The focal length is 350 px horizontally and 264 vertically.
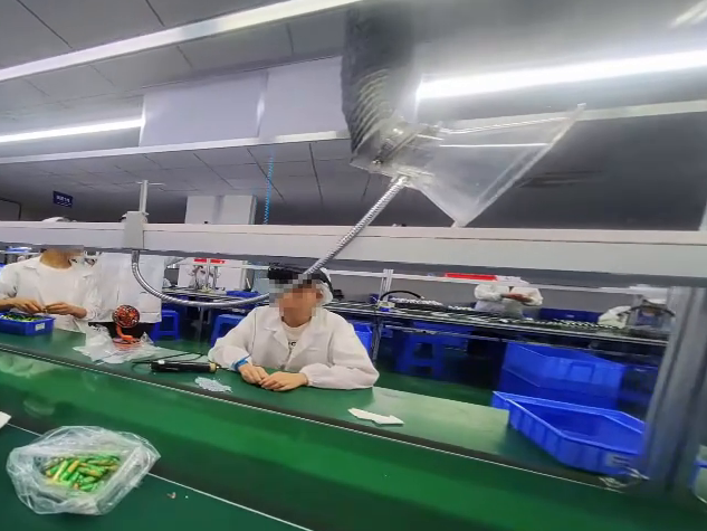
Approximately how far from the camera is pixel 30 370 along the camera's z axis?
1194mm

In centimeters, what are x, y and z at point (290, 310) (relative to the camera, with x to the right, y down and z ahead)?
(-18.4, 19.3, 118.2)

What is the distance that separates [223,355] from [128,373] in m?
0.319

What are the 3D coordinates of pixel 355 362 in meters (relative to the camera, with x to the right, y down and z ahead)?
(0.011, 0.389, 1.154)

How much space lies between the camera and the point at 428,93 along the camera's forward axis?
2.747ft

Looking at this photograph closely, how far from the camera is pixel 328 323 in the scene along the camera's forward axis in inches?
48.61

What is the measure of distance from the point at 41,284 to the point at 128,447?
1.318 m

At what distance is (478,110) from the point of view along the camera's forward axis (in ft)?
2.969

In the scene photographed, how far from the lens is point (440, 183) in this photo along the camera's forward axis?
529 mm

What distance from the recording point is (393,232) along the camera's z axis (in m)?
0.485

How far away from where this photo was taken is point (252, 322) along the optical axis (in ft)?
4.019

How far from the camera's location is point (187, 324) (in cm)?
473.7

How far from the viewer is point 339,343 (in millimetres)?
1190

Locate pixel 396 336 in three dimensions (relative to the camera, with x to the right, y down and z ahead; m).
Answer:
(0.428, 1.020, 4.325)
